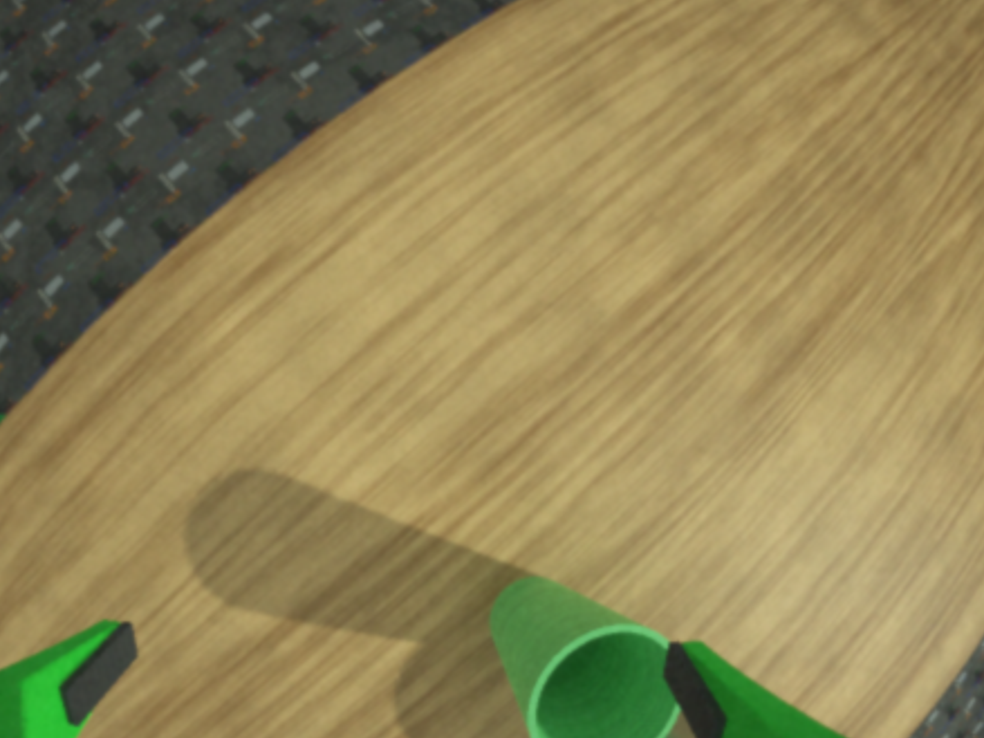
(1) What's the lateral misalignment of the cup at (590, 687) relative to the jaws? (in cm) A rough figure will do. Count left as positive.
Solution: -8
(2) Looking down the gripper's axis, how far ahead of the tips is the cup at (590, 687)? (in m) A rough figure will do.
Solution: 0.17
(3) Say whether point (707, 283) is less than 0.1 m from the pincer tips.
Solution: Nope
